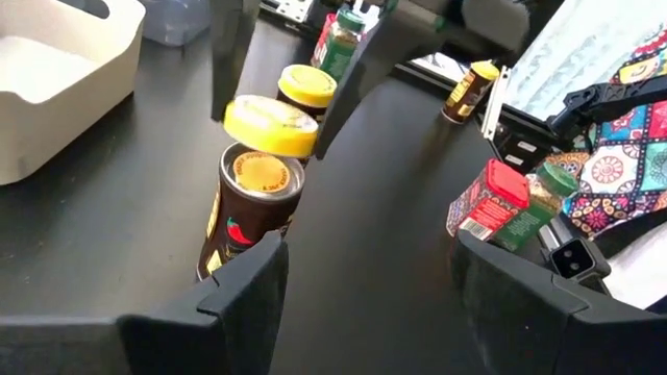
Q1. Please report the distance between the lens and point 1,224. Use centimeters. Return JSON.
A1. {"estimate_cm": 21.2}

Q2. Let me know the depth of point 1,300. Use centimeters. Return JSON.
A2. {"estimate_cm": 18.6}

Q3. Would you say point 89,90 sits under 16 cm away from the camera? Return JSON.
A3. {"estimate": false}

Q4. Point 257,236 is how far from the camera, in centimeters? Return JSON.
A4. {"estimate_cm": 19.0}

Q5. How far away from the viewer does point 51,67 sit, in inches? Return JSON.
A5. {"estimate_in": 12.6}

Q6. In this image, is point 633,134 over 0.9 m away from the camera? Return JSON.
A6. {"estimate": true}

